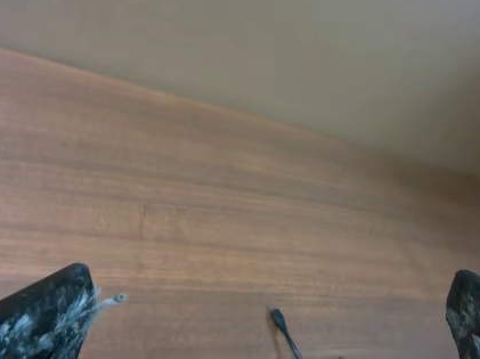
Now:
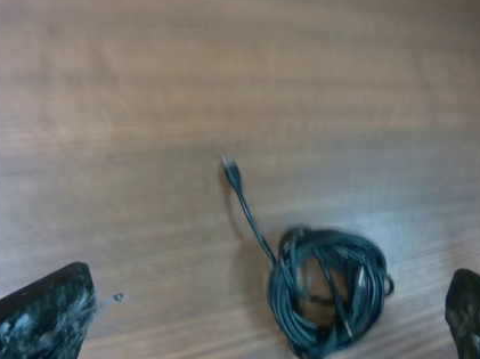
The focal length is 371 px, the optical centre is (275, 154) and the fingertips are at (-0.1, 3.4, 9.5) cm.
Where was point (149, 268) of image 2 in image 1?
out of view
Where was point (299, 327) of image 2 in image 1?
out of view
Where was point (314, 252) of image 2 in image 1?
out of view
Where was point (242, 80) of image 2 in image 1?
[277, 251]
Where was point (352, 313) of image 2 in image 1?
out of view
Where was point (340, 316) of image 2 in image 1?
out of view
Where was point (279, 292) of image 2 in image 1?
out of view
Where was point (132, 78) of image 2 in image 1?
[199, 243]
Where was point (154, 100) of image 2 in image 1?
[215, 259]
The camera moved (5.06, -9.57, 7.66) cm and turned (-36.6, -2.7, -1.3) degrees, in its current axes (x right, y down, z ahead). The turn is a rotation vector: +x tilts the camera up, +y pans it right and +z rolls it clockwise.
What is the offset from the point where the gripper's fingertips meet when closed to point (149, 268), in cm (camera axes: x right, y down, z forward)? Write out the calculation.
Same point in image 1: out of view, so can't triangulate
Depth by eye ≈ 23.9 cm
Right of the camera = (x - centre x) × depth / focal length = (149 - 275) × 23.9 / 371 = -8.1 cm
Down from the camera = (y - centre y) × depth / focal length = (268 - 154) × 23.9 / 371 = 7.3 cm
From the fingertips = (right, down, depth) - fingertips = (-8.1, 7.3, 23.9) - (-0.1, 3.4, 9.5) = (-8.0, 3.9, 14.4) cm
Is that point where the fingertips would close? no
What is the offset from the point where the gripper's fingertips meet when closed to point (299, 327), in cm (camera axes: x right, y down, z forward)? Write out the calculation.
Same point in image 1: out of view, so can't triangulate
Depth by eye ≈ 25.4 cm
Right of the camera = (x - centre x) × depth / focal length = (299 - 275) × 25.4 / 371 = 1.6 cm
Down from the camera = (y - centre y) × depth / focal length = (327 - 154) × 25.4 / 371 = 11.8 cm
From the fingertips = (right, down, depth) - fingertips = (1.6, 11.8, 25.4) - (-0.1, 3.4, 9.5) = (1.7, 8.4, 15.9) cm
Is that point where the fingertips would close? no
